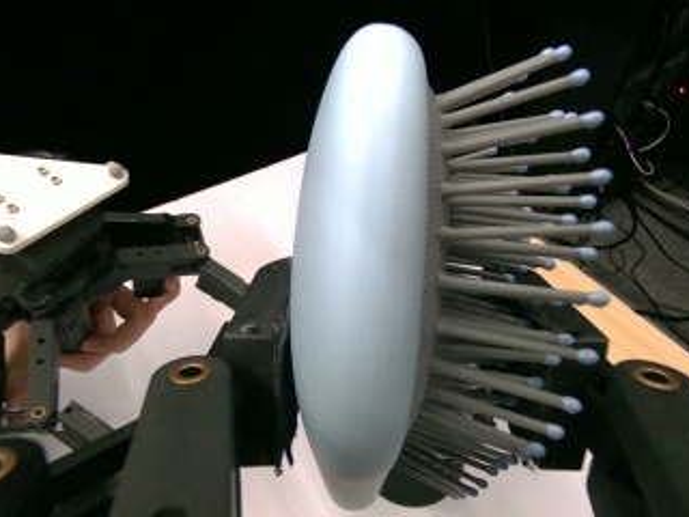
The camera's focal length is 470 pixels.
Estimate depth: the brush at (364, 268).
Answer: 6.0 cm.
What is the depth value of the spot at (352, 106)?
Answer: 6.6 cm.
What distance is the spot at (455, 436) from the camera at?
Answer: 8.3 cm.
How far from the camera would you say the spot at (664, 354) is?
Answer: 44.7 cm.
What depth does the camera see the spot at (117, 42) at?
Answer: 82.0 cm.
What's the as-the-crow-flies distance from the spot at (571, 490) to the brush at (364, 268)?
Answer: 37.3 cm.
